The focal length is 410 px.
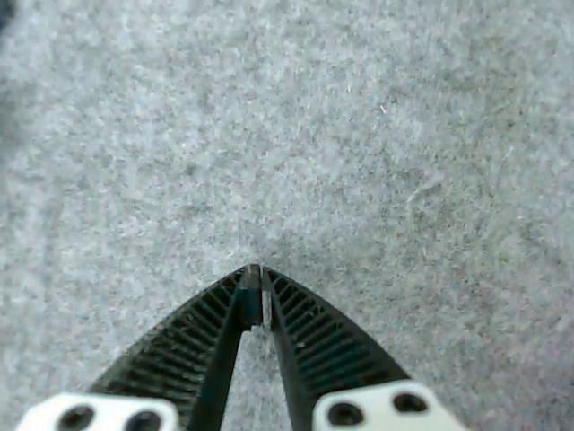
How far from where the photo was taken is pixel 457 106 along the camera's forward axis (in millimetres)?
140

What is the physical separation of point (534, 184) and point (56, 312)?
169 mm

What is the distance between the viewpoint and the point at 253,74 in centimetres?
13.9

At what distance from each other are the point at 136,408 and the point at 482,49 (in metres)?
0.147

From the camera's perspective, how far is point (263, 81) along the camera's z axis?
139 millimetres

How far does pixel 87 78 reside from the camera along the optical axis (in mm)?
139

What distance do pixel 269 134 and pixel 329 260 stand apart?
0.158 ft

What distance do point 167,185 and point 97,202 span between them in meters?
0.024

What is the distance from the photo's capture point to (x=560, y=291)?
142 mm

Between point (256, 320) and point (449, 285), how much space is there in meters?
0.069

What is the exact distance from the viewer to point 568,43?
0.461 ft

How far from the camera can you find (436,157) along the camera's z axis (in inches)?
5.52

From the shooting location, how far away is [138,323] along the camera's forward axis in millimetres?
140

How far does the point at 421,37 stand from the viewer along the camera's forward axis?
0.457 feet

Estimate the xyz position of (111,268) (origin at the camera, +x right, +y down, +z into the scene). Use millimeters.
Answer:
(-56, 19, 139)

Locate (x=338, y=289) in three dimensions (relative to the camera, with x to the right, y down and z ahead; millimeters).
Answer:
(22, 27, 141)

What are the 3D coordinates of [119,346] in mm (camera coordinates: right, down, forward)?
(-53, 46, 140)

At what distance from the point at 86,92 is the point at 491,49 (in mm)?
139

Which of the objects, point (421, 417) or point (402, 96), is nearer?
point (421, 417)
